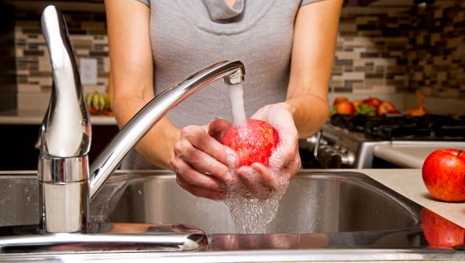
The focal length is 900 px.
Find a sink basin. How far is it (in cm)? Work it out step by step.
Position in the image: (292, 212)
Endpoints: (111, 205), (418, 207)
Size in pixels = sqrt((418 - 111)^2 + (207 - 205)^2) = 307 px
True size ≈ 43.1 cm
Depth = focal length * true size / size in pixels = 900 * 43.1 / 307 = 126.4 cm
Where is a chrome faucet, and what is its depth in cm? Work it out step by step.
Position in the image: (77, 131)
Endpoints: (41, 229), (219, 62)
Size in pixels = sqrt((219 - 41)^2 + (229 - 62)^2) = 244 px
True size ≈ 22.5 cm
Depth = focal length * true size / size in pixels = 900 * 22.5 / 244 = 83.0 cm
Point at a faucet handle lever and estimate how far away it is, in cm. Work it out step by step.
Position in the image: (63, 95)
Endpoints: (53, 5), (67, 157)
Size in pixels = sqrt((67 - 53)^2 + (157 - 5)^2) = 153 px
True size ≈ 13.5 cm
Depth = focal length * true size / size in pixels = 900 * 13.5 / 153 = 79.4 cm
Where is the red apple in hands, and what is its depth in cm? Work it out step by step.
Position in the image: (251, 141)
Endpoints: (220, 139), (277, 143)
Size in pixels = sqrt((277 - 220)^2 + (143 - 139)^2) = 57 px
True size ≈ 6.5 cm
Depth = focal length * true size / size in pixels = 900 * 6.5 / 57 = 102.6 cm
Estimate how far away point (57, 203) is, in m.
0.829
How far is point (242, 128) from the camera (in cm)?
102.1
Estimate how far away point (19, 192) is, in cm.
121.0
